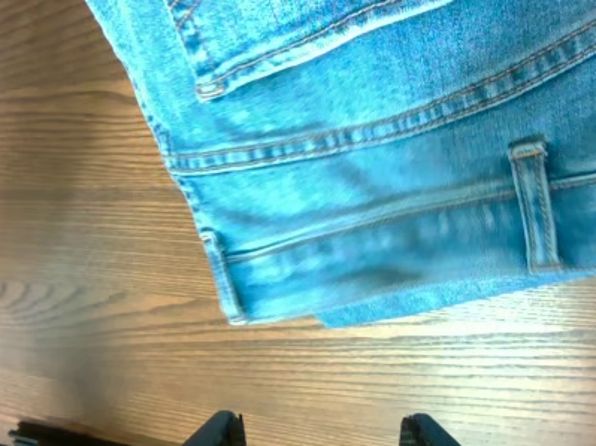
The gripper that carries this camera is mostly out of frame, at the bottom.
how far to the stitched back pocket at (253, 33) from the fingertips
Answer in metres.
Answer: Around 0.214 metres
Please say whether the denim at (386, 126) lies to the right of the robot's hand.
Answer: Yes
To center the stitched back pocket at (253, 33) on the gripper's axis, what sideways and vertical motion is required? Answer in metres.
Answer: 0.035 metres left / 0.074 metres up
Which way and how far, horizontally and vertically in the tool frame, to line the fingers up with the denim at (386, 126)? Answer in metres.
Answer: 0.033 metres right / 0.030 metres up
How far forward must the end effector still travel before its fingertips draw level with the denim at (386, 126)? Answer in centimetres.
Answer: Around 18.8 centimetres
